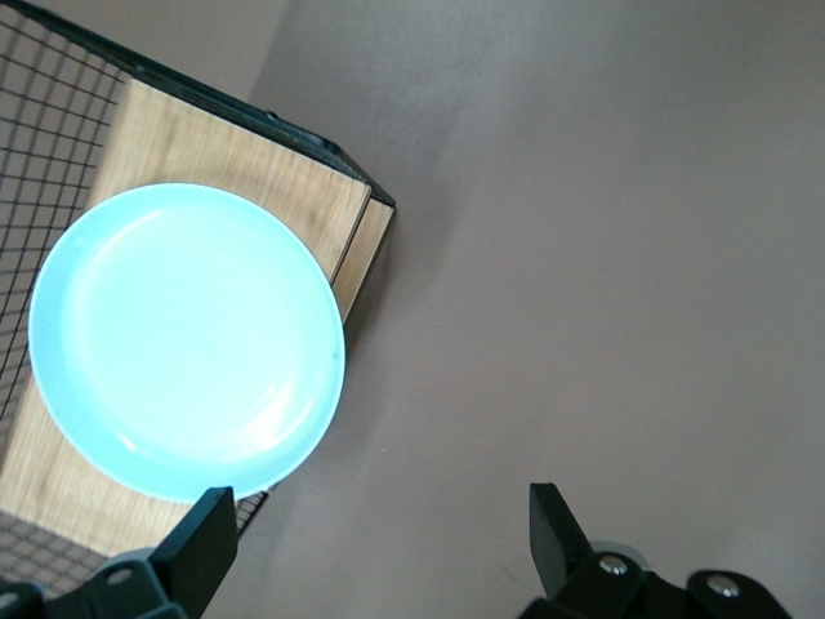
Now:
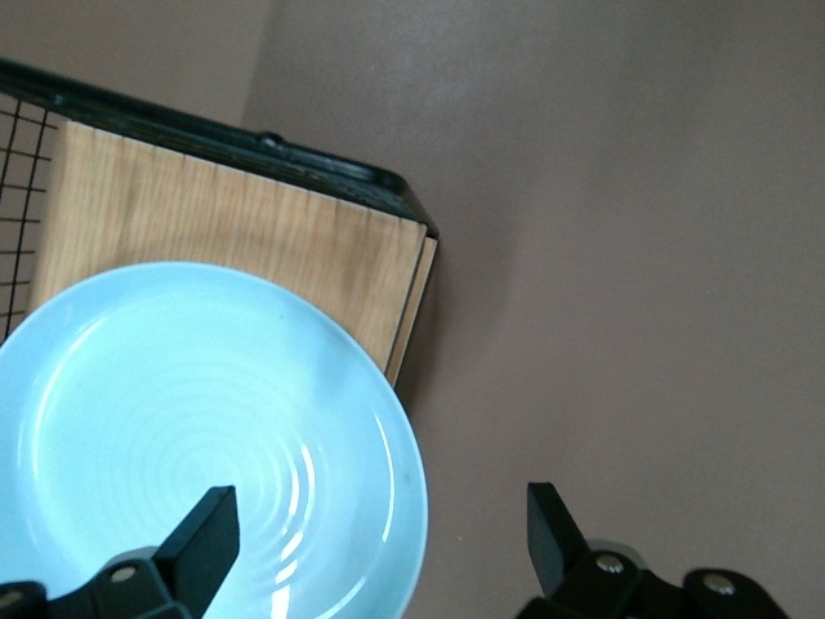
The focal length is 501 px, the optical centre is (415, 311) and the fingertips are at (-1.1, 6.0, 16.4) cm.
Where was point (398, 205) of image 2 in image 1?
[347, 168]
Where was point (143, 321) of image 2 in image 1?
[168, 224]
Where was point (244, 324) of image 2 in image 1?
[238, 235]
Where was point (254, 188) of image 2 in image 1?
[256, 144]
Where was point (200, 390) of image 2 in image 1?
[202, 278]
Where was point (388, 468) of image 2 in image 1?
[323, 347]
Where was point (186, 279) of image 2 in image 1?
[201, 198]
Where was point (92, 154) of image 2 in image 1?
[146, 104]
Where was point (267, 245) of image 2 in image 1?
[260, 184]
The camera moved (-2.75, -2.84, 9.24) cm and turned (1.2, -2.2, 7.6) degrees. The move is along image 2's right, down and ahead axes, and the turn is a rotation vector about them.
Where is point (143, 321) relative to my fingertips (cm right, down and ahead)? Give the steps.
Match in image 1: (168, 224)
Lens distortion: small
Without the rotation = (168, 224) rotated by (-1.2, 2.2, -7.6) degrees = (184, 268)
Disparity in y = 268 - 321 = -53 px
Pixels from centre = 268 - 311 = -43 px
Depth = (focal length * move down - pixels from centre * move ahead) / disparity = (501 * (-2.84) - (-43) * 9.24) / (-53) = (-1422.84 - (-397.32)) / (-53) = -1025.52 / (-53) = 19.3 cm
Right of the camera = (x - centre x) * depth / focal length = (143 - 415) * 19.3 / 501 = -10.5 cm
Down from the camera = (y - centre y) * depth / focal length = (321 - 311) * 19.3 / 501 = 0.4 cm
Offset = (right, down, depth) - fingertips = (-10.5, 0.4, 19.3) - (-1.1, 6.0, 16.4) = (-9.4, -5.6, 2.9) cm
Between the fingers? no
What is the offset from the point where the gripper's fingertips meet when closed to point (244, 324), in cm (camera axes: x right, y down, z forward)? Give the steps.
Match in image 1: (238, 235)
Lens distortion: small
Without the rotation = (238, 235) rotated by (-1.2, 2.2, -7.6) degrees = (252, 269)
Disparity in y = 269 - 324 = -55 px
Pixels from centre = 269 - 311 = -42 px
Depth = (focal length * move down - pixels from centre * move ahead) / disparity = (501 * (-2.84) - (-42) * 9.24) / (-55) = (-1422.84 - (-388.08)) / (-55) = -1034.76 / (-55) = 18.8 cm
Right of the camera = (x - centre x) * depth / focal length = (244 - 415) * 18.8 / 501 = -6.4 cm
Down from the camera = (y - centre y) * depth / focal length = (324 - 311) * 18.8 / 501 = 0.5 cm
Offset = (right, down, depth) - fingertips = (-6.4, 0.5, 18.8) - (-1.1, 6.0, 16.4) = (-5.3, -5.5, 2.4) cm
Between the fingers? no
